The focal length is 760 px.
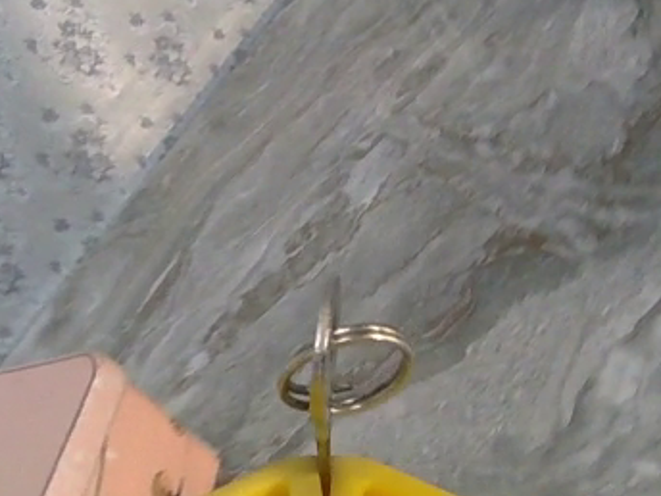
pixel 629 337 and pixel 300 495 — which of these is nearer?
pixel 300 495

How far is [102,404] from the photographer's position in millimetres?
300

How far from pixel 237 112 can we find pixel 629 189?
1.122ft

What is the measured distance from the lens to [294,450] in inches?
13.35

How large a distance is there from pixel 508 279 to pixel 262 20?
470 millimetres

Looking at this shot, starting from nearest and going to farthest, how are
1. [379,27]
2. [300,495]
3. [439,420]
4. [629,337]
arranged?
[300,495], [629,337], [439,420], [379,27]

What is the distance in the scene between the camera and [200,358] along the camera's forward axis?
0.416 m

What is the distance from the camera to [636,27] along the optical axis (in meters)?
0.403

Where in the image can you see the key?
(325,421)

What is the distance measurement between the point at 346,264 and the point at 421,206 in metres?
0.050

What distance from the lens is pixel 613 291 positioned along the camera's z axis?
1.003 feet

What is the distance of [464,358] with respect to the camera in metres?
0.323

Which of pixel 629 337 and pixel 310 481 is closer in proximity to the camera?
pixel 310 481

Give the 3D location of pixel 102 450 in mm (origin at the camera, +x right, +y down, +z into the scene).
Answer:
(-89, 79, 295)

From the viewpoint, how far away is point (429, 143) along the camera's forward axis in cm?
43.6

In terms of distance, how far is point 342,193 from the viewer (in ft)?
1.471

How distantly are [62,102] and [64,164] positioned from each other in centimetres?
4.9

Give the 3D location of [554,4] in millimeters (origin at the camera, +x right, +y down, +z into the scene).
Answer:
(137, -149, 459)
